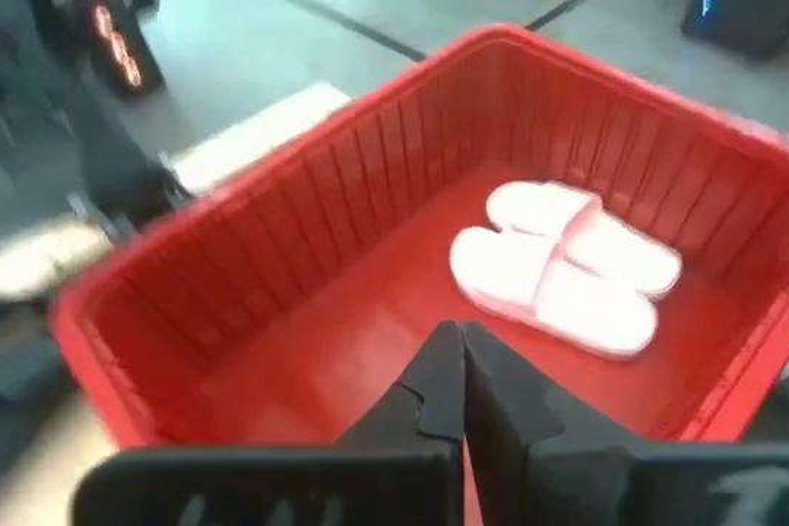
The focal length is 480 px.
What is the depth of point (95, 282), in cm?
39.5
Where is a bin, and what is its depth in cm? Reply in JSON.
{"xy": [241, 329], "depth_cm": 54.4}
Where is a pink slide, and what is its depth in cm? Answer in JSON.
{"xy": [515, 276], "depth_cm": 56.5}
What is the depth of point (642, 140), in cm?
53.0
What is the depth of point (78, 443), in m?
0.513
